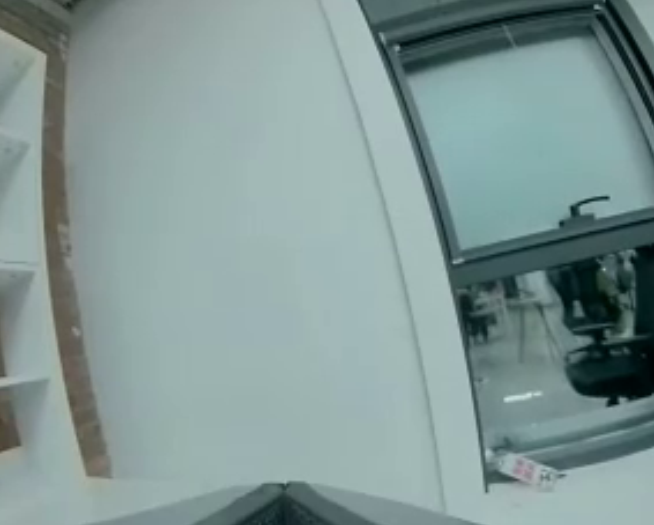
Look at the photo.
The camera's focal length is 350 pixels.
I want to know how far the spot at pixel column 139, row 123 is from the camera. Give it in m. Around 0.971 m.
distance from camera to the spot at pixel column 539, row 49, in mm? The spot at pixel column 539, row 49 sits about 1016 mm away.
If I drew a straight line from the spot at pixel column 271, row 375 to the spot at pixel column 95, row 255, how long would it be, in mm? Roughly 686 mm in a straight line.
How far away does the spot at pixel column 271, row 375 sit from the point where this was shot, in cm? That's 78.5 cm.
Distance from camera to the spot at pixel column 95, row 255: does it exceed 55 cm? Yes.
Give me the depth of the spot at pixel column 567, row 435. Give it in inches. Its depth is about 36.8 in.
